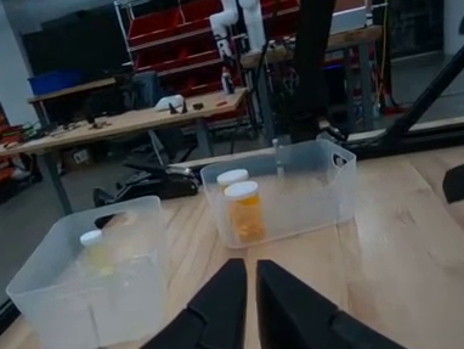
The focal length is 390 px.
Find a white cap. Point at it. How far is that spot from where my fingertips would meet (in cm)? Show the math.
Where the fingertips would meet: at (257, 281), depth ≈ 11.0 cm
White cap: at (238, 191), depth ≈ 50.8 cm
Forward = object depth - fingertip depth = 50.8 - 11.0 = 39.8 cm
Right of the fingertips ≈ 1.2 cm
Down from the fingertips ≈ -4.6 cm
Straight-line distance = sqrt(forward^2 + right^2 + down^2) = sqrt(39.8^2 + 1.2^2 + (-4.6)^2) = 40.1 cm
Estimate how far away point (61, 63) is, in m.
4.703
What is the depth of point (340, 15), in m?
2.173
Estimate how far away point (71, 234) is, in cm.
53.6
